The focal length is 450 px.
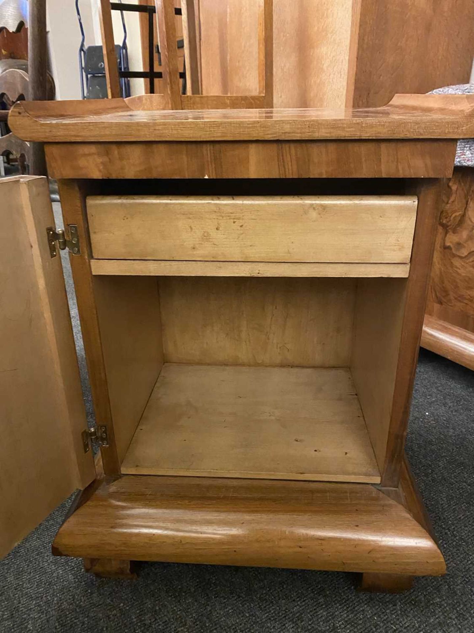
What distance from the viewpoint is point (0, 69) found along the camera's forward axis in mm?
2035

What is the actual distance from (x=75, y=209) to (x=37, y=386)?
214 millimetres

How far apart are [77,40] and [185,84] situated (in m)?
2.30

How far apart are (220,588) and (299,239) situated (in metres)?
0.46

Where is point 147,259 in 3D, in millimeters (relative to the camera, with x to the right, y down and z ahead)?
(-100, -64, 506)

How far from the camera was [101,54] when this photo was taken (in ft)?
10.9

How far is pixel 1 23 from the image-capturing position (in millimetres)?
2637

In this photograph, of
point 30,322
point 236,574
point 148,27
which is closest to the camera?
point 30,322

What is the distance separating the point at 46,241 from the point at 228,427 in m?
0.41

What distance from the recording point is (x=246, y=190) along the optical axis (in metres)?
0.72

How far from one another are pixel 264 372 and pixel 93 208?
1.74ft

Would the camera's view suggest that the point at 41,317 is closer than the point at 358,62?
Yes

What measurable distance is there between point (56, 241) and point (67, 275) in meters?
1.21

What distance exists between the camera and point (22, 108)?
1.42 feet

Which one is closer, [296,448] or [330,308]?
[296,448]

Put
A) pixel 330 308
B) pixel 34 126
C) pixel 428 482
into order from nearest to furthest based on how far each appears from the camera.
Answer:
pixel 34 126, pixel 428 482, pixel 330 308

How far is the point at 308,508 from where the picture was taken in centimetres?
57

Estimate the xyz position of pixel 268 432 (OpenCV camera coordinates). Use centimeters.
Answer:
(5, 19, 73)

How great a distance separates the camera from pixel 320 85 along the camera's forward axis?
3.41 feet

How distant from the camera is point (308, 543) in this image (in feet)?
1.75

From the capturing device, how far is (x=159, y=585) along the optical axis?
1.94ft

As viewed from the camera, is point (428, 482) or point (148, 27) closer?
point (428, 482)

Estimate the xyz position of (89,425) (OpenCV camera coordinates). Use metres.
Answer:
(-0.29, 0.21, 0.88)
